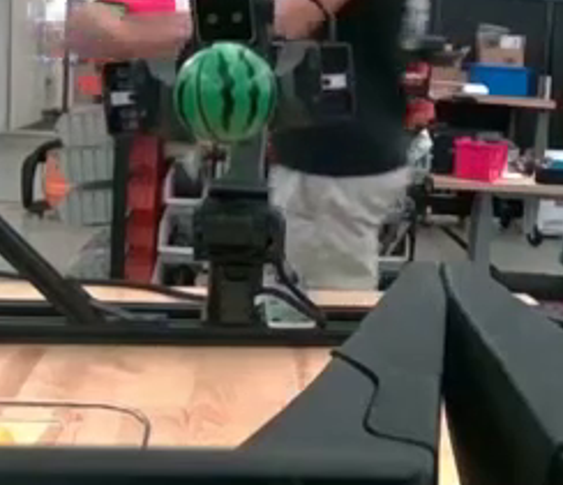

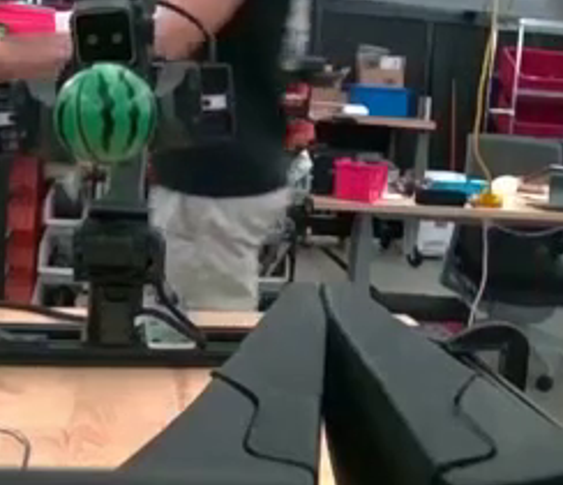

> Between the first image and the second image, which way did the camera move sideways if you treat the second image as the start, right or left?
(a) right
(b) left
b
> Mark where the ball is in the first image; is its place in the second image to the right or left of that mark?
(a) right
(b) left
b
